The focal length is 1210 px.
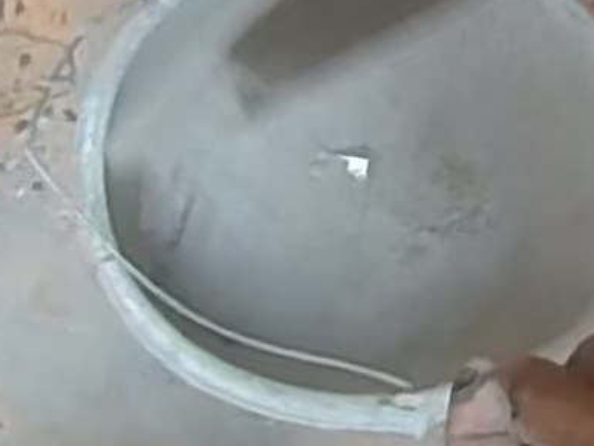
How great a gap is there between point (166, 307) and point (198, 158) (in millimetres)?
164

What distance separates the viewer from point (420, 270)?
0.638 meters

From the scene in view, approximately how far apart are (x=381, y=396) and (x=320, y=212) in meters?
0.157

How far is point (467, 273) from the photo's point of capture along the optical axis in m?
0.630

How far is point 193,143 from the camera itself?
64.7 centimetres

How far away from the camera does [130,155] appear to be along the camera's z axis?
2.115ft

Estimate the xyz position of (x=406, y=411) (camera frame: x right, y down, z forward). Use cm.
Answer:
(4.5, 7.8, 51.1)

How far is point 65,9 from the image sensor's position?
0.691m

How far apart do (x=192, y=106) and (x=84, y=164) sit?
145 millimetres

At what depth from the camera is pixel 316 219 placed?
64.8 cm

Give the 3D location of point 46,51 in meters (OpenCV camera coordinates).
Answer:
(-0.143, -0.098, 0.680)

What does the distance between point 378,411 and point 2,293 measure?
0.254 m

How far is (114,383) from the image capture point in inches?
26.33

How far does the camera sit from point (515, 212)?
0.637 meters

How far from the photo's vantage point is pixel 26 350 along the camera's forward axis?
0.666 metres

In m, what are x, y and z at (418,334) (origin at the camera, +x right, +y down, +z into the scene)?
(0.063, 0.058, 0.638)

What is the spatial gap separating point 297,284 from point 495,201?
11.2 cm
